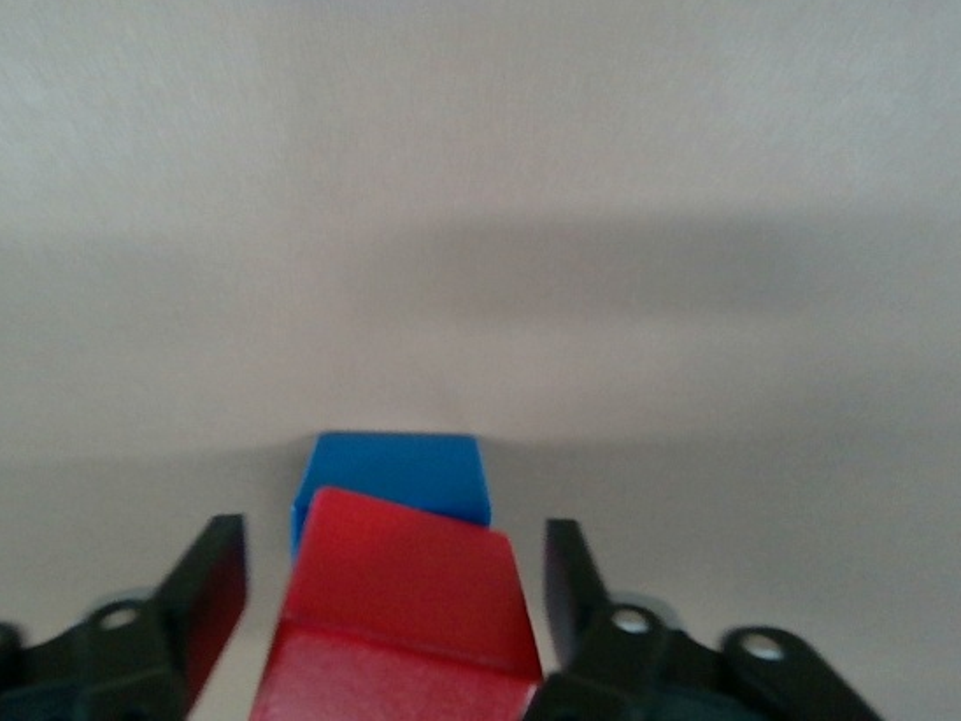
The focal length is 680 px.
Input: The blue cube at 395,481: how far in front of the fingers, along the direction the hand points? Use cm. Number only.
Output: 2.4
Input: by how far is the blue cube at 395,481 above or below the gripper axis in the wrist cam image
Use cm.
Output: 0.8 up
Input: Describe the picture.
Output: A red block sits in front of or on top of a blue block on a plain pale surface, between the two dark fingers of a gripper.
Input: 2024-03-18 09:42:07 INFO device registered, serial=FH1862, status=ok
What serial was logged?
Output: FH1862
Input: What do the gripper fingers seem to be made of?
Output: They seem to be made of hard plastic, with metal screws or pins.
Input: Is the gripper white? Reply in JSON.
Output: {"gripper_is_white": false, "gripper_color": "black"}
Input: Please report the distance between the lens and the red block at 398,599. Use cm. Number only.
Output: 13.4
